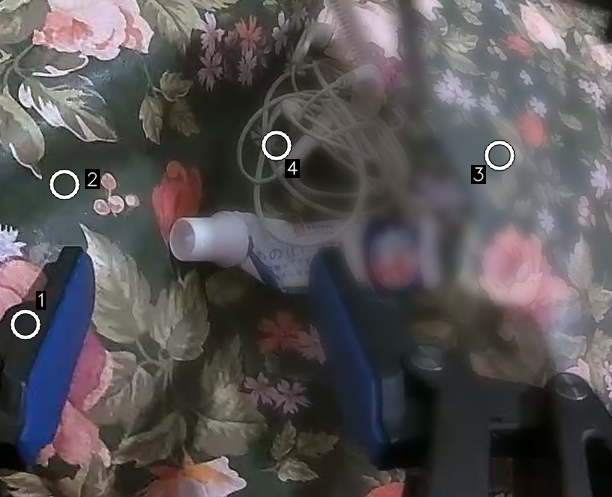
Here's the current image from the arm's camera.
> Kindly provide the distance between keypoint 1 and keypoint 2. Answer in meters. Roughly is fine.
0.05
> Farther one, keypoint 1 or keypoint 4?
keypoint 4
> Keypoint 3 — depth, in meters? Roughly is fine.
0.24
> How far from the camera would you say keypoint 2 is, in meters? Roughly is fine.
0.12
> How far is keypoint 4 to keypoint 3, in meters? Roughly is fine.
0.12
